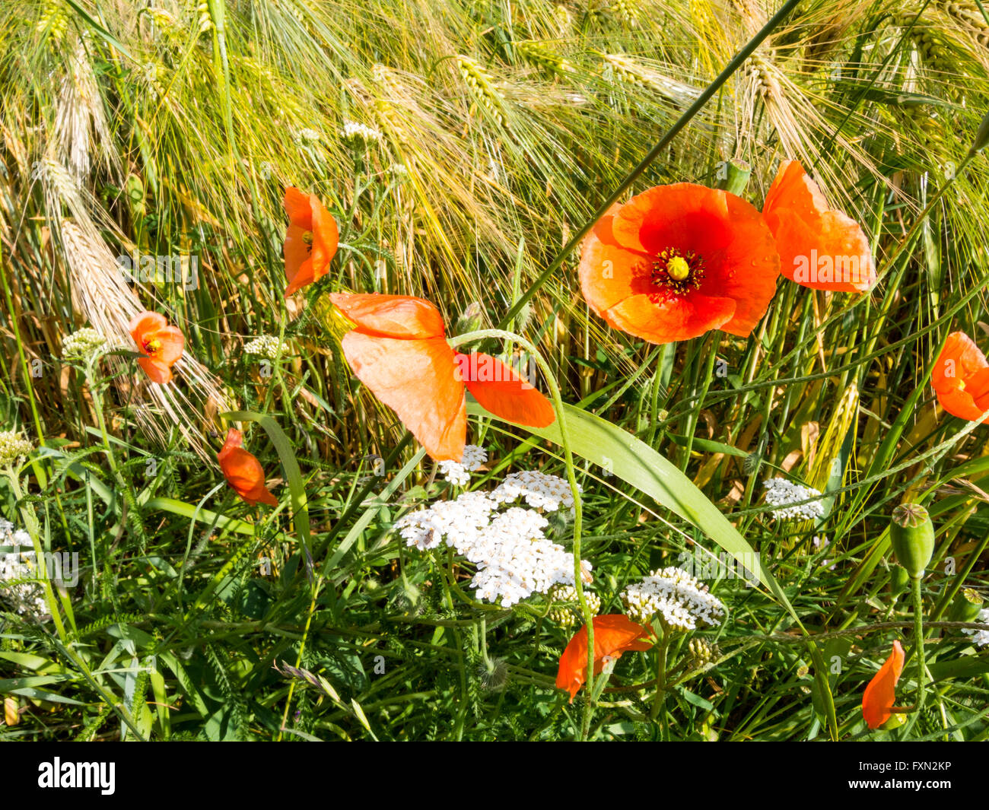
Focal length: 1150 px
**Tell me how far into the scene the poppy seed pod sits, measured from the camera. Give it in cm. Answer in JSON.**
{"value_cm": 35.9}

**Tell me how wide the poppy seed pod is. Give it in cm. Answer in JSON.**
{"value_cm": 1.4}

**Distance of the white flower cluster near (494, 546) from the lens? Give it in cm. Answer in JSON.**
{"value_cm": 38.6}

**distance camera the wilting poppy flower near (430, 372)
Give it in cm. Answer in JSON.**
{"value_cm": 32.3}

